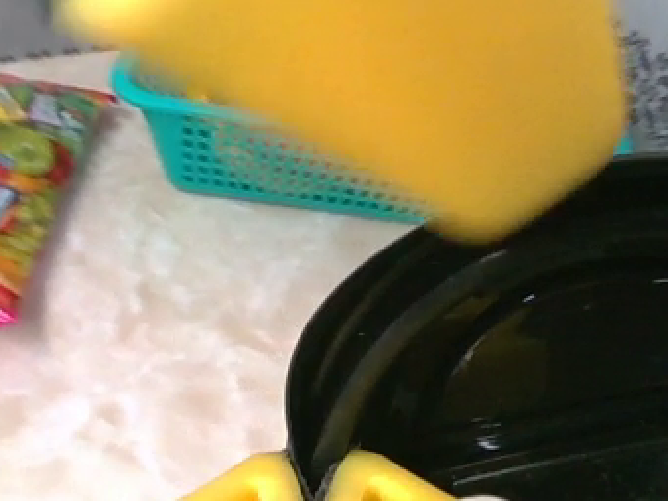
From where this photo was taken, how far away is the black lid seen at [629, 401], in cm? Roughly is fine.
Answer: Estimated at 12cm.
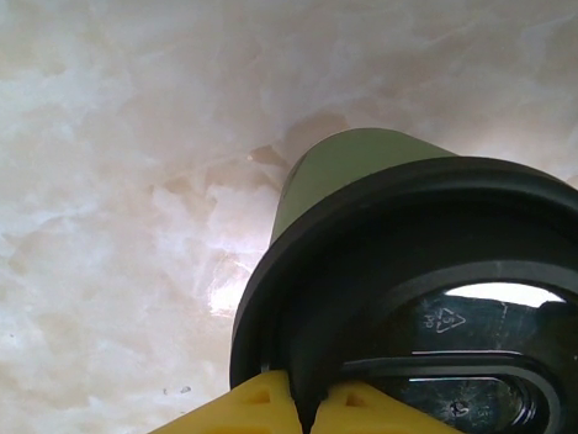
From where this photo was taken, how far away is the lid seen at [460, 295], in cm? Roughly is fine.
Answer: Estimated at 8cm.
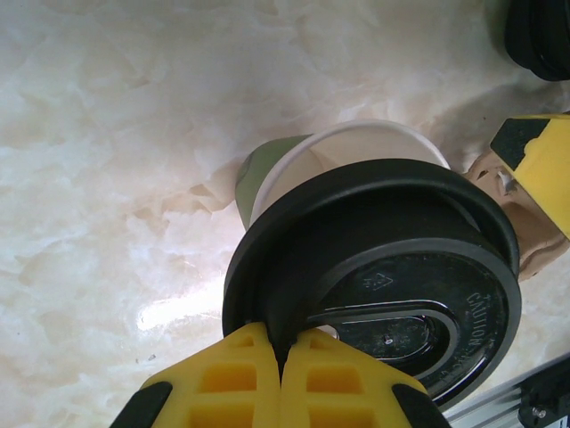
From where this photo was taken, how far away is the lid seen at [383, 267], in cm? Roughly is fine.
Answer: Estimated at 8cm.
